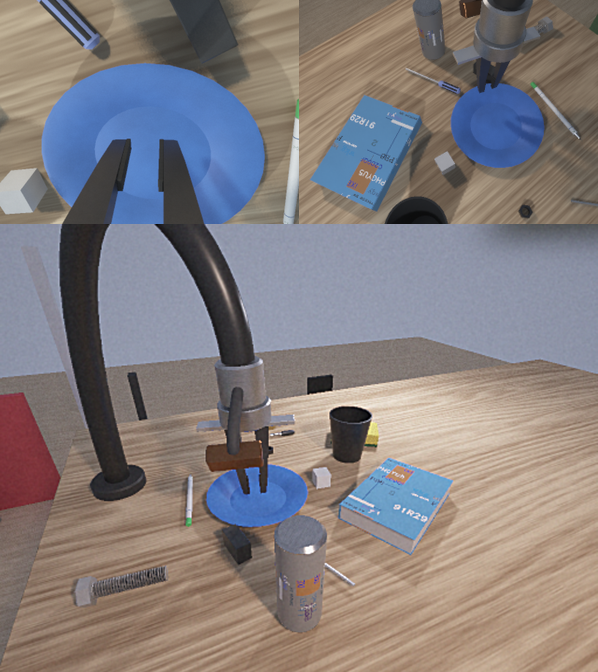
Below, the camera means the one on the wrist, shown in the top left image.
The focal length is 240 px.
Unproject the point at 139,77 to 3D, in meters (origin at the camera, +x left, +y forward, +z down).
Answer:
(0.007, 0.155, -0.023)

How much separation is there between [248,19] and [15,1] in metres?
0.151

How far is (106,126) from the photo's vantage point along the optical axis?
0.624ft

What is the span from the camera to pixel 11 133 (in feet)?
0.683

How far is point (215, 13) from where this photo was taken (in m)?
0.117

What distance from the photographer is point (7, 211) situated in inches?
8.49

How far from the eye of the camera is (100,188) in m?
0.097

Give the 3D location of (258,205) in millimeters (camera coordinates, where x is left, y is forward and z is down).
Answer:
(-103, 221, 89)

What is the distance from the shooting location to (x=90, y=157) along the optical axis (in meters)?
0.205

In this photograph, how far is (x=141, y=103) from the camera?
17.5cm

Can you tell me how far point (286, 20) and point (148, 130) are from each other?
0.122 m

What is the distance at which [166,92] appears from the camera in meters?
0.163

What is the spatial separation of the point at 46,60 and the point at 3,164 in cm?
11.8

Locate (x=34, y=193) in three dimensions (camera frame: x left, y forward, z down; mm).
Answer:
(102, 217, 72)

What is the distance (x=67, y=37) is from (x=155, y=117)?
0.085 m

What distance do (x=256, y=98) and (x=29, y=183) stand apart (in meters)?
0.201

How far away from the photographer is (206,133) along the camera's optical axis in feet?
0.600
